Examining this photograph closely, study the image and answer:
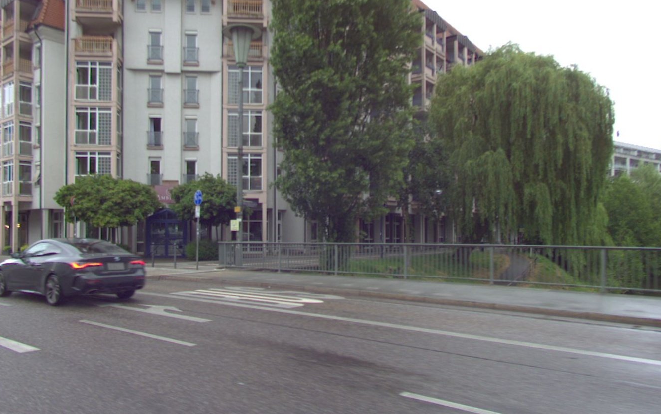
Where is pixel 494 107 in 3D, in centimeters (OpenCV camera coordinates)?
(1033, -610, 3287)

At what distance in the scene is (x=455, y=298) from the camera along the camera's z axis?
1077cm

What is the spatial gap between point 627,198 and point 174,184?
164ft

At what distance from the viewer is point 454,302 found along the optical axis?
1062 centimetres

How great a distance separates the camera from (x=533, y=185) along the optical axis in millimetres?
32899

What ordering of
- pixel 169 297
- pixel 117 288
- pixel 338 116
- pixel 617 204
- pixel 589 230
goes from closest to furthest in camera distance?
pixel 117 288, pixel 169 297, pixel 338 116, pixel 589 230, pixel 617 204

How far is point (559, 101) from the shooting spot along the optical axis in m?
31.7

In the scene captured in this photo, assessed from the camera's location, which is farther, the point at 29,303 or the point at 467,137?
the point at 467,137

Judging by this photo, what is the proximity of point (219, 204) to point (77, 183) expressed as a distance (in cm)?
831

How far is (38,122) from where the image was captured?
3359 centimetres

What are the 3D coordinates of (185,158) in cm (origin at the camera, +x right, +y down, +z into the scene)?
(-966, -316, 3224)

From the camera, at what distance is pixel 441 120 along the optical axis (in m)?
36.1

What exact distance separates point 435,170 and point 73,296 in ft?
84.8

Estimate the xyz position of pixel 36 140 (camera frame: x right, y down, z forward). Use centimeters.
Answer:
(-2105, -463, 3369)

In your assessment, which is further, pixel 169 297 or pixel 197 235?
pixel 197 235

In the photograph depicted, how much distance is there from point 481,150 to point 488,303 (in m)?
25.2

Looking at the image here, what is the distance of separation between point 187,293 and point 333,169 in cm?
1051

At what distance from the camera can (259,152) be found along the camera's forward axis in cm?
3168

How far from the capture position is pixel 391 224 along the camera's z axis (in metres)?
46.4

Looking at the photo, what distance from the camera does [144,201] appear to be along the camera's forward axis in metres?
26.5

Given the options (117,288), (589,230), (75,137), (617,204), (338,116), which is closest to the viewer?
(117,288)

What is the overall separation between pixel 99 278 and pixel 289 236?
28.0 m

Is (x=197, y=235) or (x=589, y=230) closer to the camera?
(x=197, y=235)
